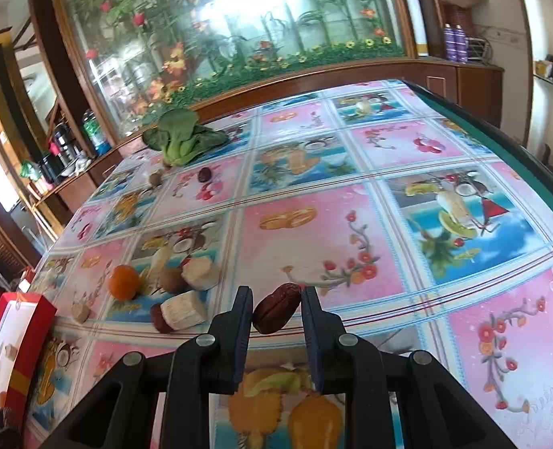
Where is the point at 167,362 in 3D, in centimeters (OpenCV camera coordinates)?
(-3.7, 4.7, 6.9)

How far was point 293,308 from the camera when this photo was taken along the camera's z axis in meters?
0.12

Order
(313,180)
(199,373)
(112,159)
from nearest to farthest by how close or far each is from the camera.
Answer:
(199,373) → (313,180) → (112,159)

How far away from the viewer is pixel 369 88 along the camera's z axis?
0.42 meters

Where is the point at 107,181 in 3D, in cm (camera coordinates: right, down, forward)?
(-42.3, -11.0, 50.8)

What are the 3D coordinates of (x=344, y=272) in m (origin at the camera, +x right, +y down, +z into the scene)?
(0.046, 0.032, 0.161)

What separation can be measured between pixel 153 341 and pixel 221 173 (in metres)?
0.23

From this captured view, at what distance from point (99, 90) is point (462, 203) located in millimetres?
1641

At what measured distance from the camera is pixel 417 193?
195mm

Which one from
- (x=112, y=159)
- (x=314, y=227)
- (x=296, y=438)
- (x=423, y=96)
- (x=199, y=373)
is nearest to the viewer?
(x=199, y=373)

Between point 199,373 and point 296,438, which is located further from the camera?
point 296,438

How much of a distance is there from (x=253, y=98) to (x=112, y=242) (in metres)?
1.01

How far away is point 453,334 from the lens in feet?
0.34

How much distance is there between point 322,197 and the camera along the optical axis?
0.23m

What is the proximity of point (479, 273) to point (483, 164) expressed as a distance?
0.508 feet

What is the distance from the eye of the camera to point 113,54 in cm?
89.6

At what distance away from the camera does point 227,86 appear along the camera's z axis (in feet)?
3.57

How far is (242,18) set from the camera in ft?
2.90

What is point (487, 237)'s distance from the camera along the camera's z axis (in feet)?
0.45

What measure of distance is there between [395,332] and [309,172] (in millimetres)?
192

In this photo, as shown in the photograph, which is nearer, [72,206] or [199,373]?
[199,373]

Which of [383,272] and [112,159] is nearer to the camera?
[383,272]

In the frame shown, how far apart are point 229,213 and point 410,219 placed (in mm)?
170
